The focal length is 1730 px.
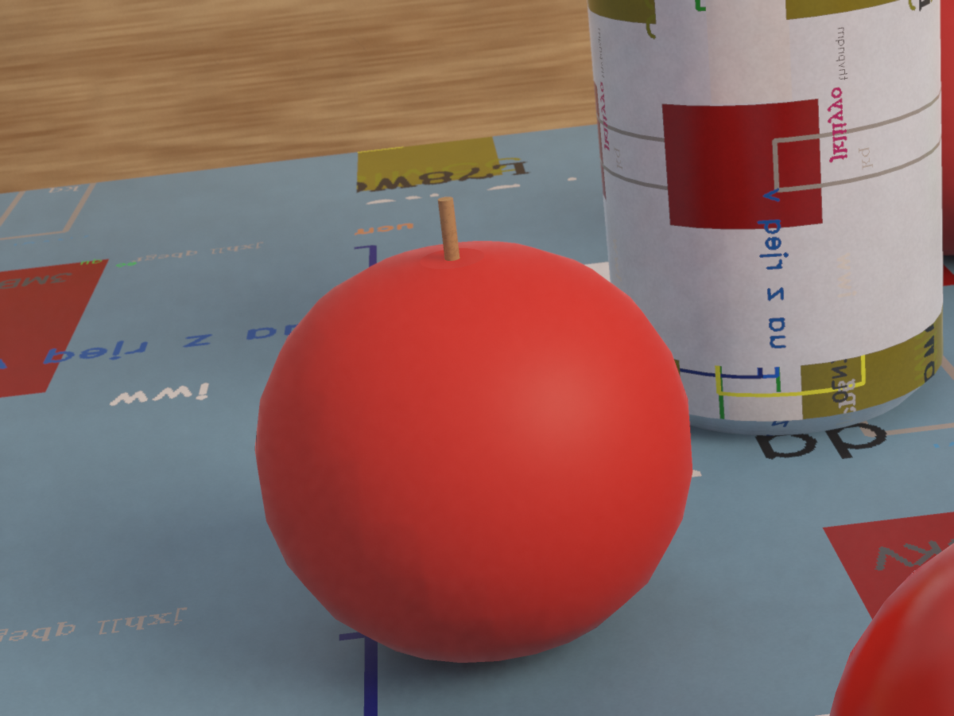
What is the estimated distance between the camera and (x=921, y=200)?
35.9 cm

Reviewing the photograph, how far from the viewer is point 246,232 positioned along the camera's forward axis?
0.562 meters

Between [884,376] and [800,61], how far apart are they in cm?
7.2

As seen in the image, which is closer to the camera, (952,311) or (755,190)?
(755,190)

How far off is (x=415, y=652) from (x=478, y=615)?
0.065ft

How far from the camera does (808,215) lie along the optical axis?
13.69 inches

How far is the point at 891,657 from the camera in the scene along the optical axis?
184mm

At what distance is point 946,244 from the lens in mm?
450

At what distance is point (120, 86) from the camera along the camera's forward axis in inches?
29.34

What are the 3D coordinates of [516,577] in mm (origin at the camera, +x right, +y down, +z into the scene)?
(6, 34, 266)

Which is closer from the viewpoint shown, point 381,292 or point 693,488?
point 381,292

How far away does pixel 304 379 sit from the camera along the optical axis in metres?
0.275

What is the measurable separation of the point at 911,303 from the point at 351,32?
1.393ft

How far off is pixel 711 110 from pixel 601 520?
11.0 centimetres

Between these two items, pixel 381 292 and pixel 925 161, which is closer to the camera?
pixel 381 292

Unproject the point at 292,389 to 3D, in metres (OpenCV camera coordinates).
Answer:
(-0.030, 0.005, 0.277)

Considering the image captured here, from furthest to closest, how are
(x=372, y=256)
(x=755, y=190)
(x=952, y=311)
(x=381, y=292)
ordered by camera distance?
(x=372, y=256) → (x=952, y=311) → (x=755, y=190) → (x=381, y=292)

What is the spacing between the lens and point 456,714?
284 millimetres

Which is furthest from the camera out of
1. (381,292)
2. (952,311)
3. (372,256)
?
(372,256)

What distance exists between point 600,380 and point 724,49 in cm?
9.9

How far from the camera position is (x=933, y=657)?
178 millimetres

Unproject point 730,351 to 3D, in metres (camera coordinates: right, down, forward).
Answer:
(0.053, -0.001, 0.361)

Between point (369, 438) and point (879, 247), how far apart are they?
0.138m
